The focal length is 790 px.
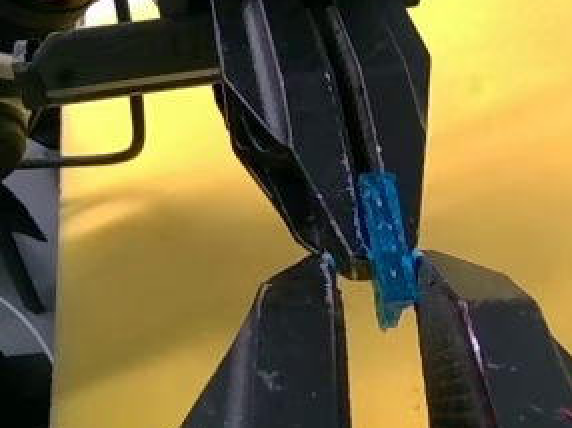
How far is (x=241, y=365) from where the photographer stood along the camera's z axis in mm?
71

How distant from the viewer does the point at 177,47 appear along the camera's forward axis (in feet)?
0.51

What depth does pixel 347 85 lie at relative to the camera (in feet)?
0.40

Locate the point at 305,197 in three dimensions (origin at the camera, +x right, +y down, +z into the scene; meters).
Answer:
(0.003, -0.002, 0.111)

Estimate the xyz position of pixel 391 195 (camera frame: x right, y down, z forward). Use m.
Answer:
(0.014, -0.002, 0.103)

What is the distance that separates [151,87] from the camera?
0.16 m

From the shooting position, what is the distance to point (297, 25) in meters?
0.13

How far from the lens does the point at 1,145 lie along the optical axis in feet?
0.99

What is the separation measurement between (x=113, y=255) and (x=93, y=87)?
0.779ft

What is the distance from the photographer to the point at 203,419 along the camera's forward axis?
0.07 m

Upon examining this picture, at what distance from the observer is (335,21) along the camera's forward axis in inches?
5.31

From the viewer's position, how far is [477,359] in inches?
2.76

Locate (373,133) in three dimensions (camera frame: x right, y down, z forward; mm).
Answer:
(13, -12, 114)
